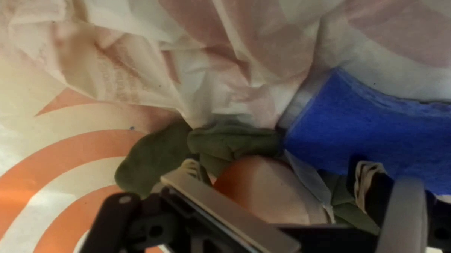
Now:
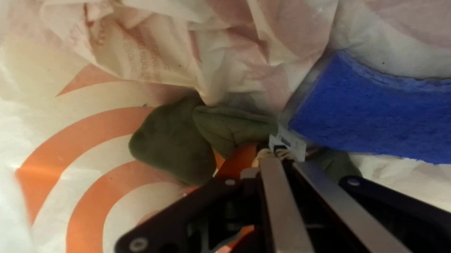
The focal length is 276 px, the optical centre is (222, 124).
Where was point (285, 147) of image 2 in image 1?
moved
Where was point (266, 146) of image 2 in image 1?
moved
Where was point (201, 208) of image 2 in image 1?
on the gripper
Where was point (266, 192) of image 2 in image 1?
on the gripper
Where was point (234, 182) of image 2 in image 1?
on the gripper
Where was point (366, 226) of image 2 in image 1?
on the gripper
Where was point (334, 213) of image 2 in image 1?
on the gripper
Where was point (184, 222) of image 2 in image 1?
on the gripper
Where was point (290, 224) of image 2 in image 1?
on the gripper
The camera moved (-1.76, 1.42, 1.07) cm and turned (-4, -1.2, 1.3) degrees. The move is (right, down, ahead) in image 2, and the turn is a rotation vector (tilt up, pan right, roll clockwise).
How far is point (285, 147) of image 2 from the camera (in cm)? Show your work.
Same point in image 1: it moved, so can't triangulate
Depth ~ 17.0 cm
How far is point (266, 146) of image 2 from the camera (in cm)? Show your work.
Same point in image 1: it moved, so can't triangulate
Depth ~ 16.4 cm
